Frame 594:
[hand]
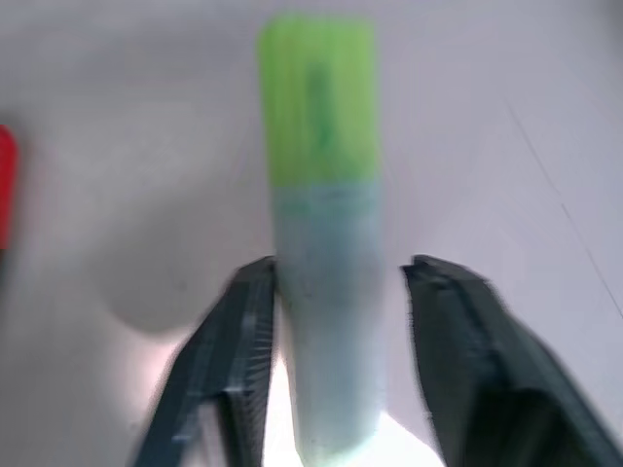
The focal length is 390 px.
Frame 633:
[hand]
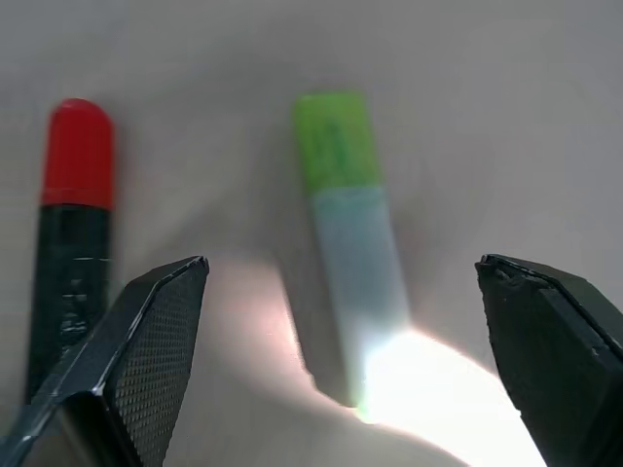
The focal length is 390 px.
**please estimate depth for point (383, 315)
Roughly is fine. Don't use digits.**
one hundred fourteen millimetres

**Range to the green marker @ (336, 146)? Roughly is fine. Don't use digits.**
one hundred twenty millimetres

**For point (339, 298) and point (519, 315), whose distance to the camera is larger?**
point (339, 298)

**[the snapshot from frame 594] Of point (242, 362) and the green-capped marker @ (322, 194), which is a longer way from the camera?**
the green-capped marker @ (322, 194)

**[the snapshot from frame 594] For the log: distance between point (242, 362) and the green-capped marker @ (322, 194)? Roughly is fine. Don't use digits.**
forty-one millimetres

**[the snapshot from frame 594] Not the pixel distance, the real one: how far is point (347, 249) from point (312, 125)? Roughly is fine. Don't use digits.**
thirty millimetres

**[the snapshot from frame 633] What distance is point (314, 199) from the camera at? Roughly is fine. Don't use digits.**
one hundred twenty millimetres

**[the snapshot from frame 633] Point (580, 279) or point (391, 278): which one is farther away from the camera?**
point (391, 278)

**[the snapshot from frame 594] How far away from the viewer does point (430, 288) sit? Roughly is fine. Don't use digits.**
seventy-seven millimetres

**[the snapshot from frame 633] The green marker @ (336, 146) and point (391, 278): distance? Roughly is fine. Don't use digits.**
forty-five millimetres

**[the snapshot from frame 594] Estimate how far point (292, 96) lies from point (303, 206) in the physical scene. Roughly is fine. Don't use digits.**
twenty-four millimetres

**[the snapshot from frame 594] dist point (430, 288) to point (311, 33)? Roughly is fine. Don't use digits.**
sixty-two millimetres

